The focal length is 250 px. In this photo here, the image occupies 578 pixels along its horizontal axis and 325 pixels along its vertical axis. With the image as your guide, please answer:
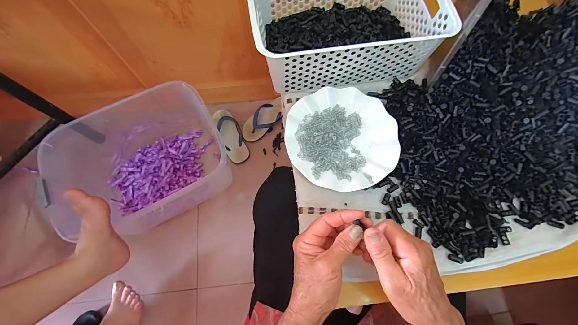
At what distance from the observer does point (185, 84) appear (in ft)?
2.407

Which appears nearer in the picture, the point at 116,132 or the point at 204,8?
the point at 204,8

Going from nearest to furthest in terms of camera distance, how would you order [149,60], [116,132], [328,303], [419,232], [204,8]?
[328,303] → [419,232] → [204,8] → [149,60] → [116,132]

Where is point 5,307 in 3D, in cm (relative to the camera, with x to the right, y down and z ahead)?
(-46.6, 23.9, 40.5)

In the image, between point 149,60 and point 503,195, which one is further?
point 149,60

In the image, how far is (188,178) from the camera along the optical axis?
2.912ft

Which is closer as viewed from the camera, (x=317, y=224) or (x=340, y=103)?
(x=317, y=224)

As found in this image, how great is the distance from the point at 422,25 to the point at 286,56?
272 millimetres

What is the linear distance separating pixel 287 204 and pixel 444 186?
0.863 ft

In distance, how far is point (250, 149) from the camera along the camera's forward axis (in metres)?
0.948

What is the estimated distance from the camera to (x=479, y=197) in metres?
0.380

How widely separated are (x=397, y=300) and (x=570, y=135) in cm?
39.4

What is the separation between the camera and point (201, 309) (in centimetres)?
79.4

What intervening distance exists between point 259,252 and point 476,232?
355 mm

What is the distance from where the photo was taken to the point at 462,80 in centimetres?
38.6

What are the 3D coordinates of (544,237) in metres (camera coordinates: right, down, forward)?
(0.385, 0.113, 0.372)

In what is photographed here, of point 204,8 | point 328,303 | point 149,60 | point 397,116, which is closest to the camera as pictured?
point 328,303

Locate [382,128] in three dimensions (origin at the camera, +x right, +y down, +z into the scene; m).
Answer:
(0.159, -0.058, 0.421)

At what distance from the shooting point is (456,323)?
0.255 metres

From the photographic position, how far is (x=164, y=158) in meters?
0.893

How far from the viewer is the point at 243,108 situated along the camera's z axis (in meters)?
1.026

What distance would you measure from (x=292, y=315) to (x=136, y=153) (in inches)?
34.03

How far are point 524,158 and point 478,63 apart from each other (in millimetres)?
167
